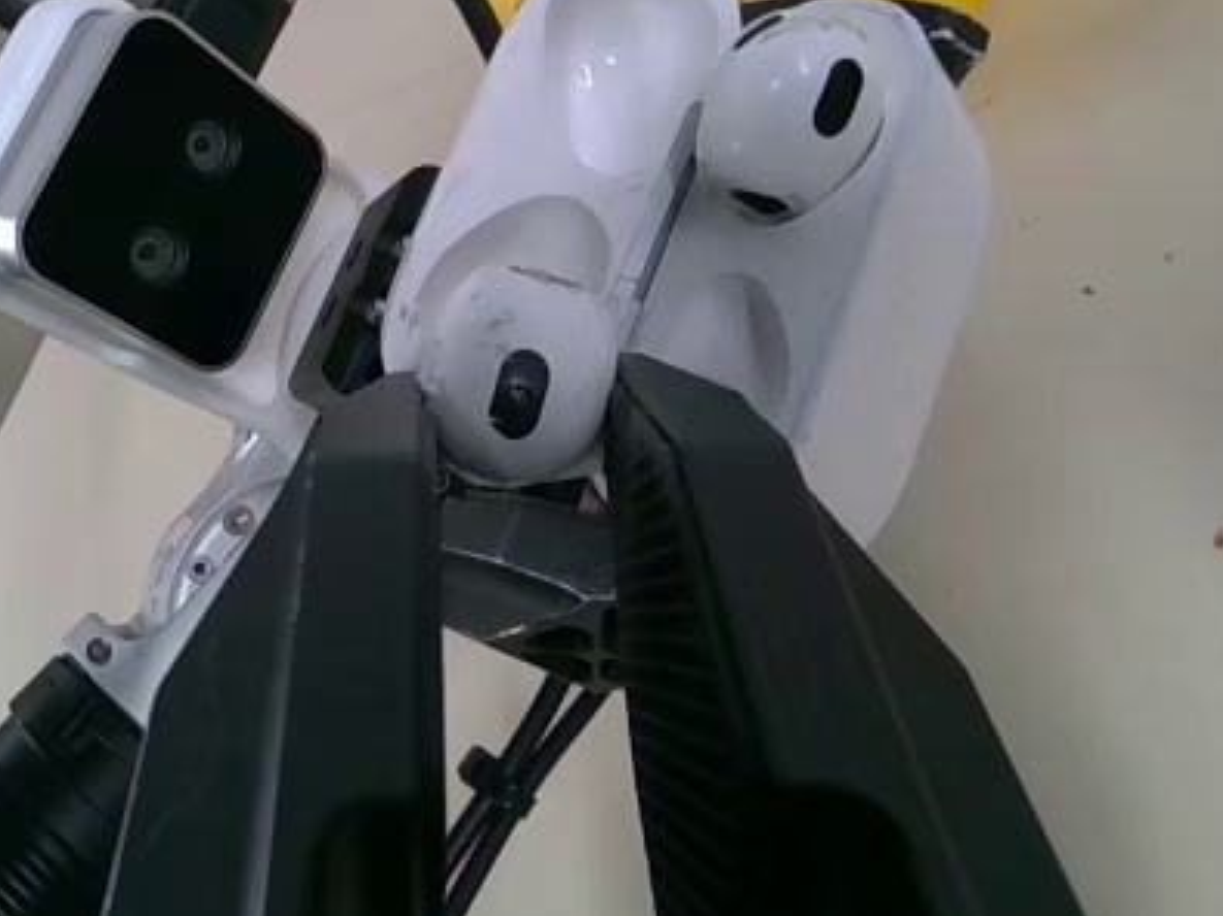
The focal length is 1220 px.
[INFO] the earbud @ <791, 122> observed depth: 4 inches
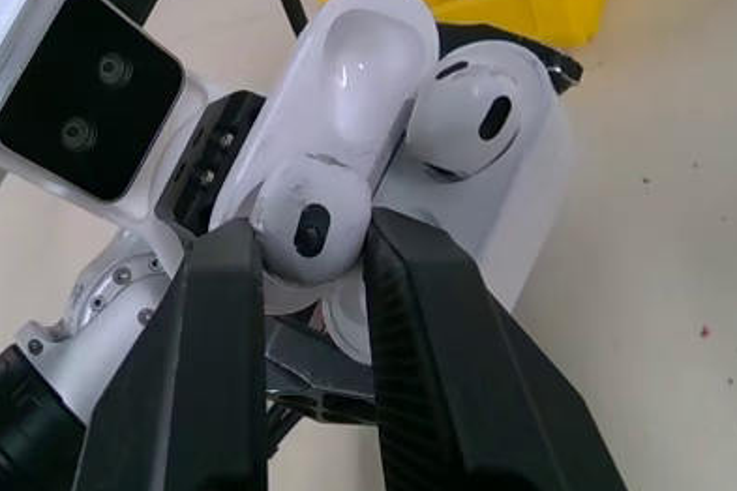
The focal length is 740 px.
[INFO] the earbud @ <464, 124> observed depth: 5 inches
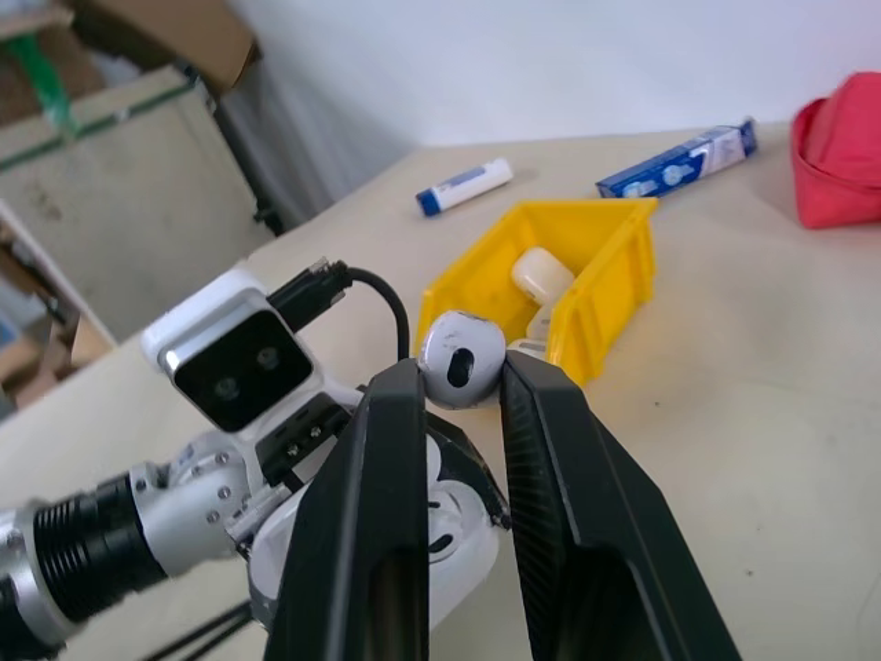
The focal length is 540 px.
[INFO] the earbud @ <463, 347> observed depth: 4 inches
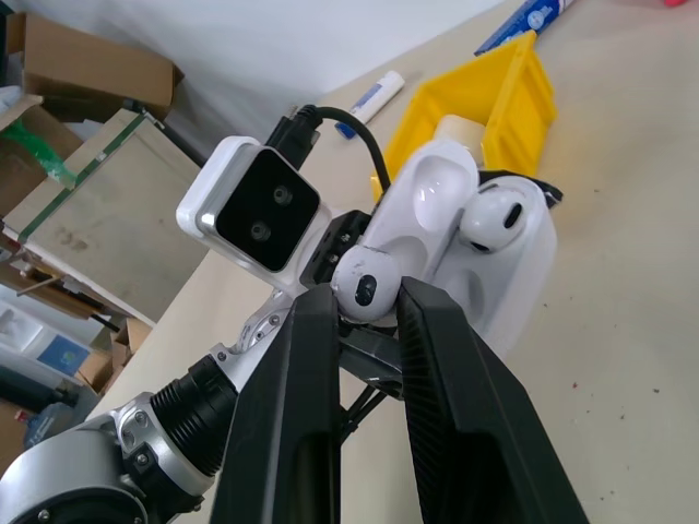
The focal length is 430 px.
[INFO] the earbud @ <365, 283> observed depth: 4 inches
